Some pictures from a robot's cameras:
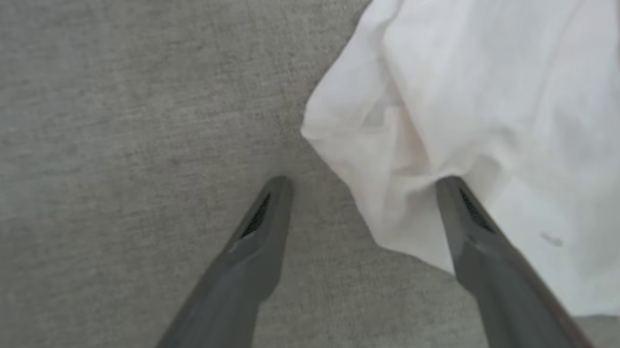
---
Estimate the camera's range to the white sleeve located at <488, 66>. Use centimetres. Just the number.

9.0

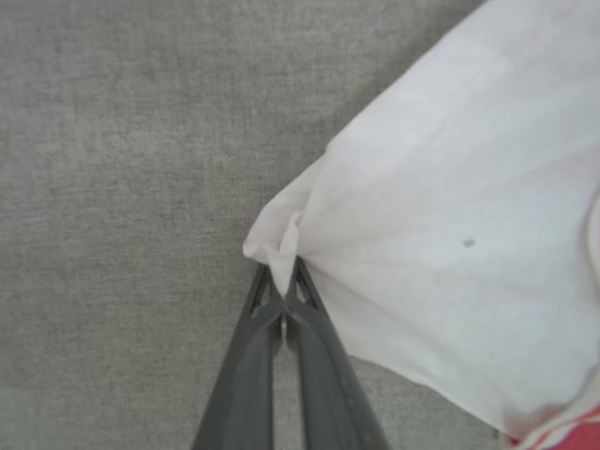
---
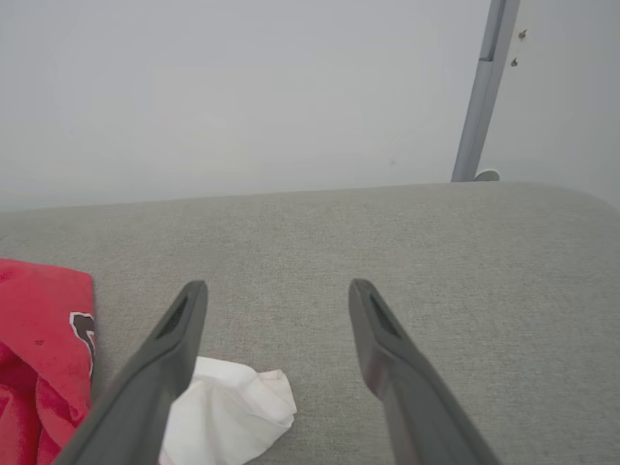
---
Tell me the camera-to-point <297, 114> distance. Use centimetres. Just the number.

54.4

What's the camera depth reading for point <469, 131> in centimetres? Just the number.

61.0

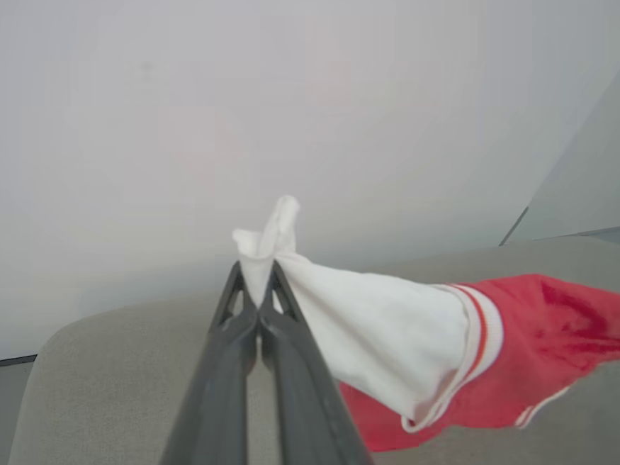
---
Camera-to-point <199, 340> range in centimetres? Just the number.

50.5

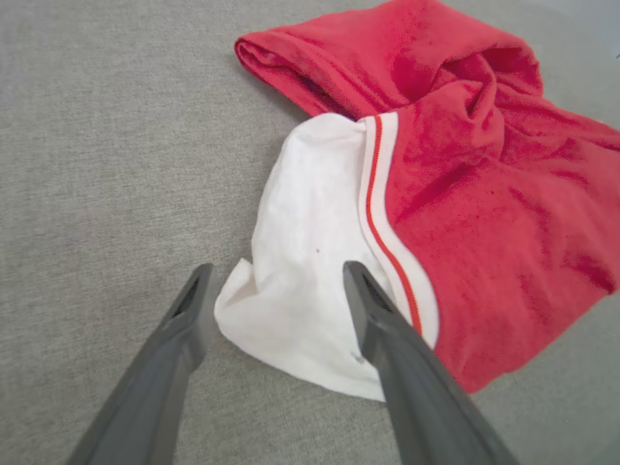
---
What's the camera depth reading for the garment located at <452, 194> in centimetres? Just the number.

16.9

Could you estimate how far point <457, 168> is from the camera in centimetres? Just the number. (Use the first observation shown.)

9.4

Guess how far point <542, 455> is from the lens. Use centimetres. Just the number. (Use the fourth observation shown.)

46.6

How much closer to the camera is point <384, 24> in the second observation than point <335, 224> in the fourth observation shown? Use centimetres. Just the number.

59.5

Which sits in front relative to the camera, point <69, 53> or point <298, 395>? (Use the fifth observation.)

point <298, 395>

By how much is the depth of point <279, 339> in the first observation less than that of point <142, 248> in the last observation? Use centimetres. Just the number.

3.2

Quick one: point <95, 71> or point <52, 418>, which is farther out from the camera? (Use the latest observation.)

point <95, 71>

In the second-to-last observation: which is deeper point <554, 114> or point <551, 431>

point <554, 114>

